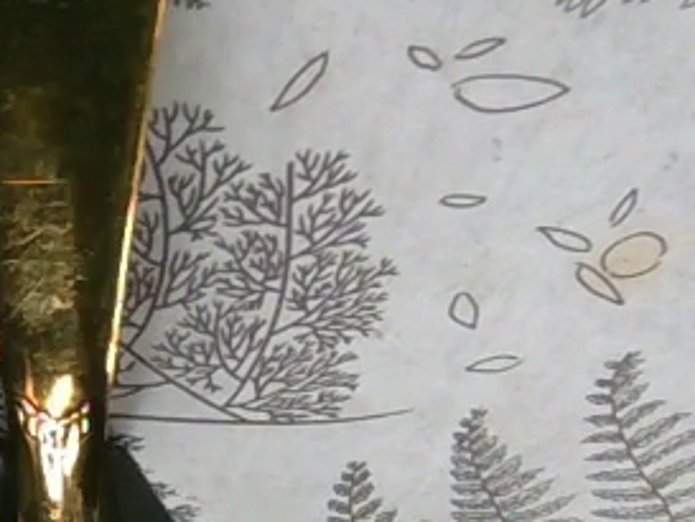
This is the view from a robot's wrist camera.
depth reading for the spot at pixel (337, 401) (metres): 0.145
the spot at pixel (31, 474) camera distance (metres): 0.129
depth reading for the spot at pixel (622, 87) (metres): 0.118
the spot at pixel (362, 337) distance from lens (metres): 0.137
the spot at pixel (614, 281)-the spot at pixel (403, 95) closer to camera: spot at pixel (403, 95)
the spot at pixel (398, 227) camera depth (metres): 0.125
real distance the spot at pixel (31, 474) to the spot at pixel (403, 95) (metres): 0.063
